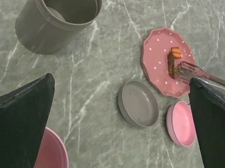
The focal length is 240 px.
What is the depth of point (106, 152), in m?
0.491
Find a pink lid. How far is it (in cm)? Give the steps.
Position in the image: (182, 123)
Endpoints: (175, 103), (185, 146)
Size in the image = √((185 - 175)² + (146 - 103)²) = 44 px
True size ≈ 11.1 cm
Depth = focal length · true size / size in the image = 240 · 11.1 / 44 = 60.5 cm
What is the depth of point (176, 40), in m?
0.703
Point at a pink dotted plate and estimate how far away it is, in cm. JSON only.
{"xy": [157, 55], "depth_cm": 64.2}
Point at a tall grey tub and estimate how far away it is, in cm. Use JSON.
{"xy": [59, 7], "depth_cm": 48.9}
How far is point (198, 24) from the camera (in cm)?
81.5
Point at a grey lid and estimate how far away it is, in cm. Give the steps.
Position in the image: (138, 103)
Endpoints: (126, 82), (148, 126)
Size in the image = √((148 - 126)² + (126 - 82)²) = 49 px
True size ≈ 11.8 cm
Depth = focal length · true size / size in the image = 240 · 11.8 / 49 = 57.8 cm
